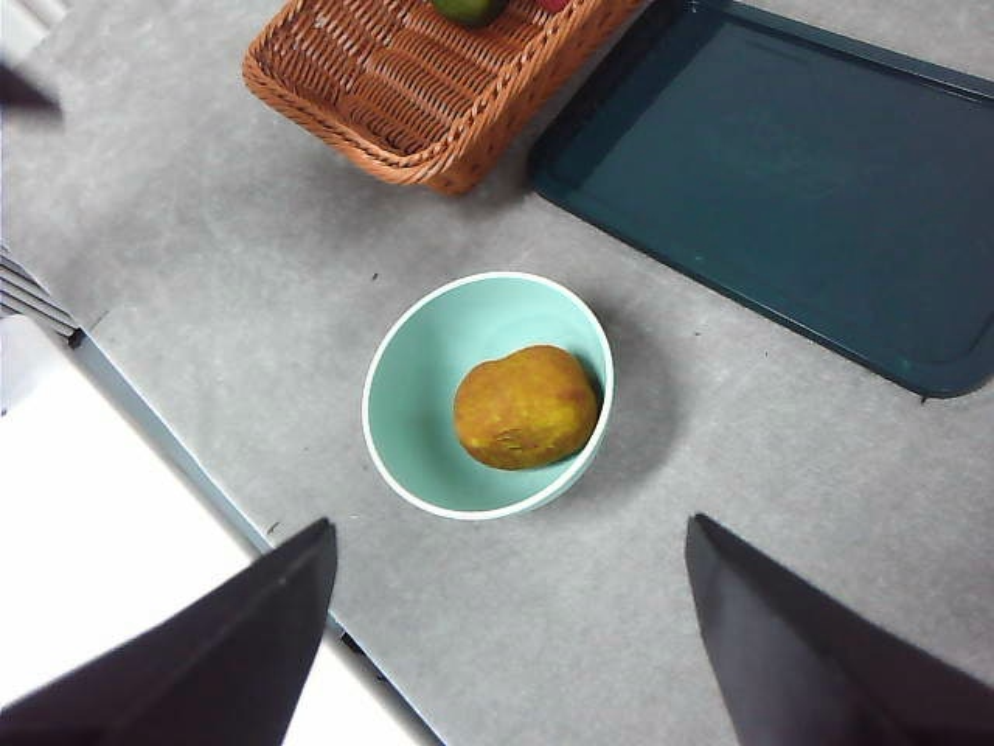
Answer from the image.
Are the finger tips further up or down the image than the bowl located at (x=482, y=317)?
Down.
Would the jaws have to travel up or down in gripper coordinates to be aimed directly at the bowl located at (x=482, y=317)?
down
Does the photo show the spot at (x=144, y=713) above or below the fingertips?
Below.
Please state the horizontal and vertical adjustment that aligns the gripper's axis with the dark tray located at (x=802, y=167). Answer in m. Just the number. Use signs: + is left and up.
-0.153, 0.038
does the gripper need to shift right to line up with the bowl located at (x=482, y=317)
No.
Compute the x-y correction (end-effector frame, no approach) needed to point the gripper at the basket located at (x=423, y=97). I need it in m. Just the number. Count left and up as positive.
0.056, 0.073
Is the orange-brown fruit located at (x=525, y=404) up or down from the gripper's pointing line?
down
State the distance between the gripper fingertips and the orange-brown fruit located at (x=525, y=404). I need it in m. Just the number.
0.195
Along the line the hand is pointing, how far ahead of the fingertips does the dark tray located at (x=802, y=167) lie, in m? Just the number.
0.278
